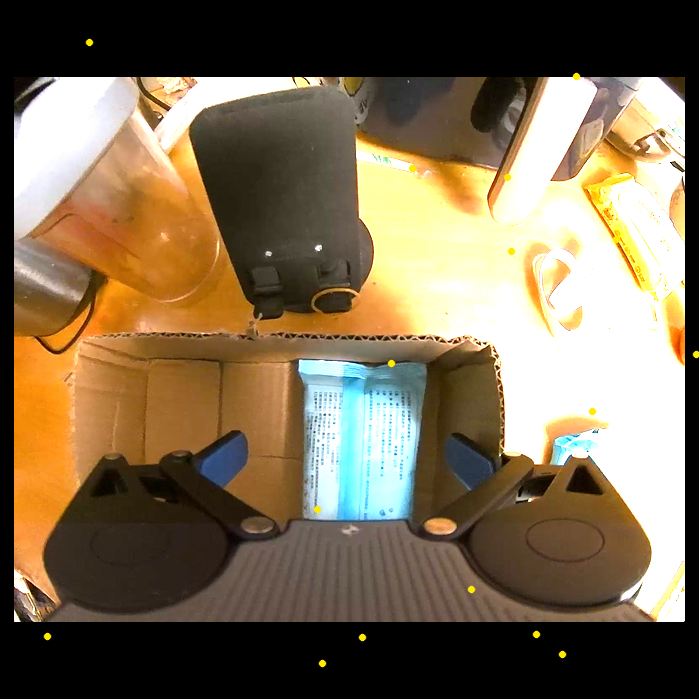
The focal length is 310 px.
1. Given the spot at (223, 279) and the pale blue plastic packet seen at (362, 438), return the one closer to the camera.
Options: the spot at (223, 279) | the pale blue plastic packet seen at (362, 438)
the pale blue plastic packet seen at (362, 438)
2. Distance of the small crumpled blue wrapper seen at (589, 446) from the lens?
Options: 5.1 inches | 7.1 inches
7.1 inches
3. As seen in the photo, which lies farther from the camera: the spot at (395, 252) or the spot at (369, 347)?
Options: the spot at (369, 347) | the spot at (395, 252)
the spot at (395, 252)
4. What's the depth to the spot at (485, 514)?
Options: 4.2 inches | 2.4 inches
2.4 inches
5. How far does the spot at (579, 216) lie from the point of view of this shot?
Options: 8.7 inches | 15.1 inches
8.7 inches
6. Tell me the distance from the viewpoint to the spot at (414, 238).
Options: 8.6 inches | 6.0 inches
8.6 inches
